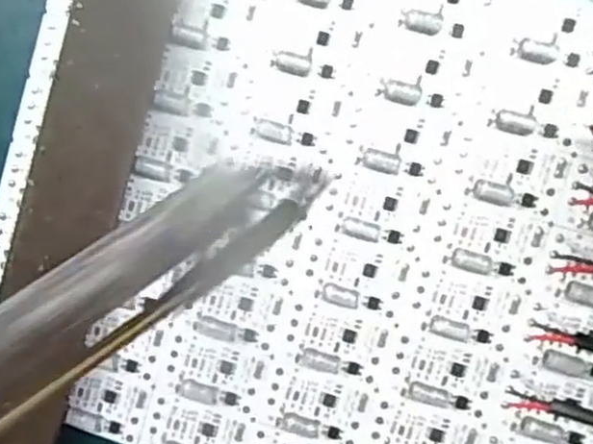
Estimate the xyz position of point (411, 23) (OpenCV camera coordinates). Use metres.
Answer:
(0.040, -0.071, 0.260)

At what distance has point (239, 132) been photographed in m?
0.265

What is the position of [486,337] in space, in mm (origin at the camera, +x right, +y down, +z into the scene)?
(67, 41, 271)

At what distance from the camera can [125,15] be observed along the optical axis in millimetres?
245

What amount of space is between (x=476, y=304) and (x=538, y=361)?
29mm

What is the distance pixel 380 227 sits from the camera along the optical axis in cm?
26.7

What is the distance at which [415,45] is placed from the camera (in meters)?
0.261

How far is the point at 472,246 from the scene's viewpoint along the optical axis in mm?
268

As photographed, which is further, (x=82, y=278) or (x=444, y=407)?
(x=444, y=407)

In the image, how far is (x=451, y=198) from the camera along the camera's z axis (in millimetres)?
267

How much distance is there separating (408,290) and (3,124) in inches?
6.52

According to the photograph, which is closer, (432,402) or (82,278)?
(82,278)

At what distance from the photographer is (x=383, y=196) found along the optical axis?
0.874ft

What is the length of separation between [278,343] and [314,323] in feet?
0.050

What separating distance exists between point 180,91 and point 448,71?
96 millimetres

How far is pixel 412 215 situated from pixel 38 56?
0.500 feet

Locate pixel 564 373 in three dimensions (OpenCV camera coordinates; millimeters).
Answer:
(93, 53, 271)

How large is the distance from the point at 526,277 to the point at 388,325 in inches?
2.00

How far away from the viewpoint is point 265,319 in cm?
27.0

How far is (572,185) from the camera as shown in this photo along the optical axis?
0.266 m
